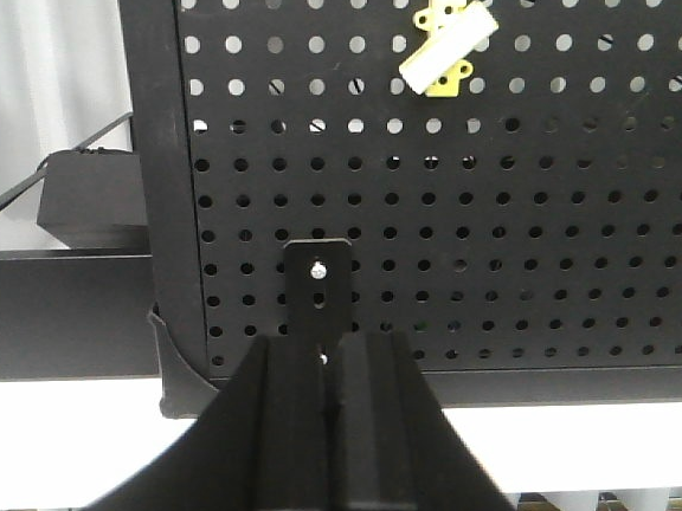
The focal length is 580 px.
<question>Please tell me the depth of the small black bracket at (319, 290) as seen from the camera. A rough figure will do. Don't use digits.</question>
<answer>Ten inches</answer>
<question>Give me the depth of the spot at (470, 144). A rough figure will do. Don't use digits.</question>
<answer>Nine inches</answer>
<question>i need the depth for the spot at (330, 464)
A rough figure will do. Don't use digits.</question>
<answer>Three inches</answer>
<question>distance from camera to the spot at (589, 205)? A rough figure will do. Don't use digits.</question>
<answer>Ten inches</answer>
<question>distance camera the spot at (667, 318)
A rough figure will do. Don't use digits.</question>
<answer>Eleven inches</answer>
